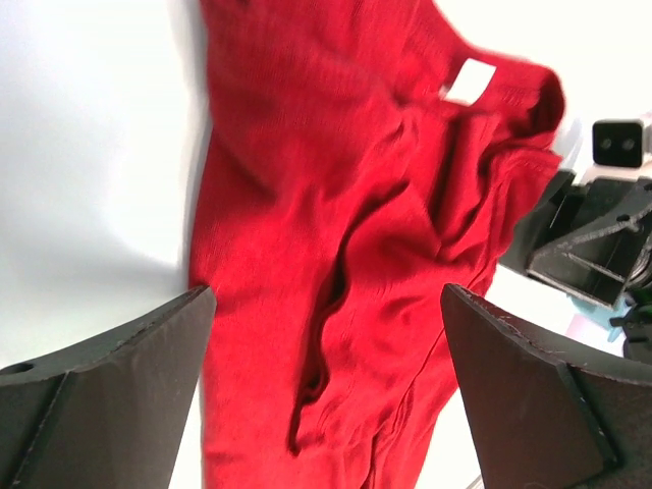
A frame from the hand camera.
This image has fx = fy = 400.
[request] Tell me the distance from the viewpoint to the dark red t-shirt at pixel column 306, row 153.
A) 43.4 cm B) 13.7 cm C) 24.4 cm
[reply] B)
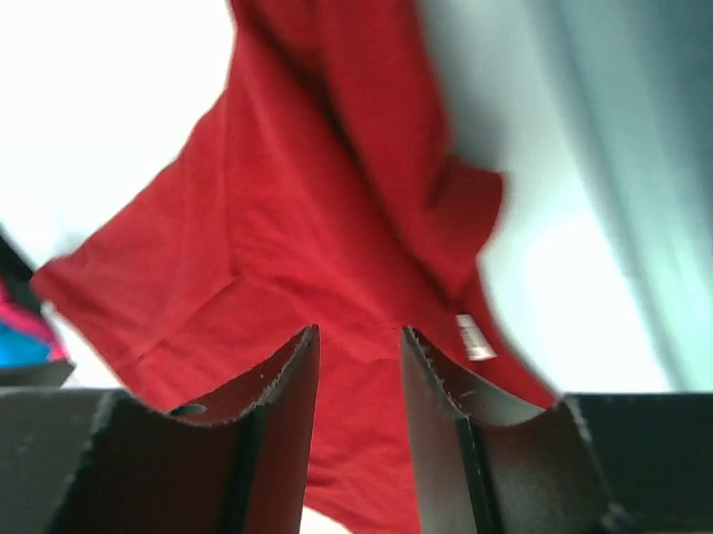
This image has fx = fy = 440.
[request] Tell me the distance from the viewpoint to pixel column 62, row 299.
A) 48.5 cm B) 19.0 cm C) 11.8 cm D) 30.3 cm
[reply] A)
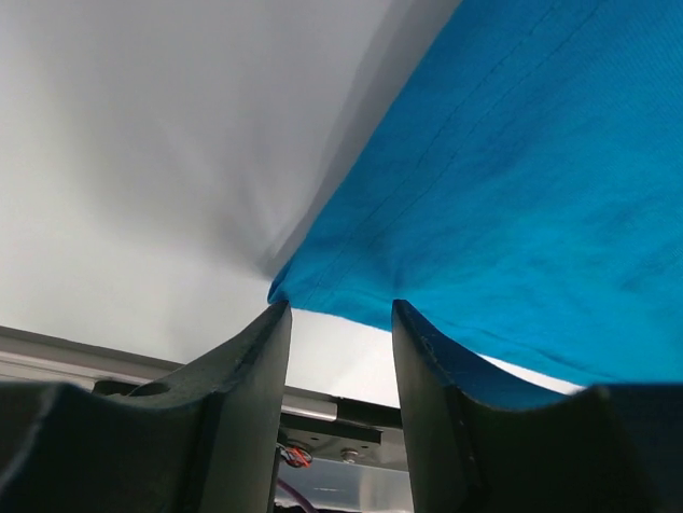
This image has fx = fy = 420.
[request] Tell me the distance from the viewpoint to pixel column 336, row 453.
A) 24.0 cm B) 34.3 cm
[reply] B)
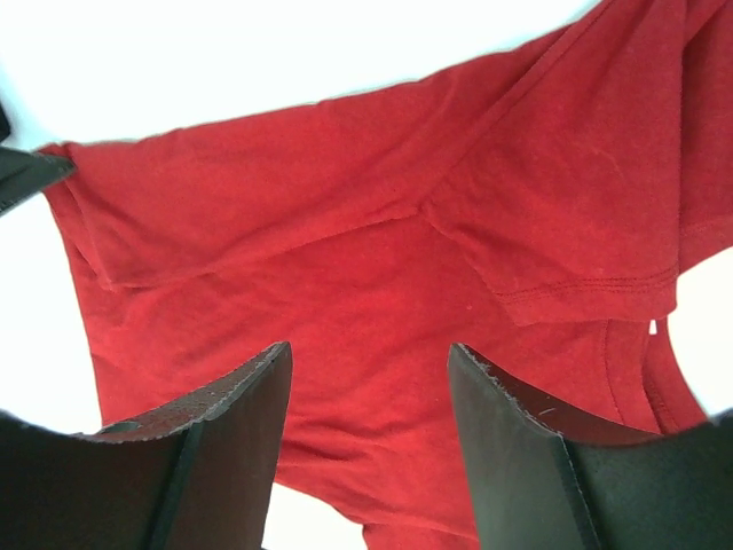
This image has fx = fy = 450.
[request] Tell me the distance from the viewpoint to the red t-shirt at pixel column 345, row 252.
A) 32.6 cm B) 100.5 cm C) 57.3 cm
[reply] A)
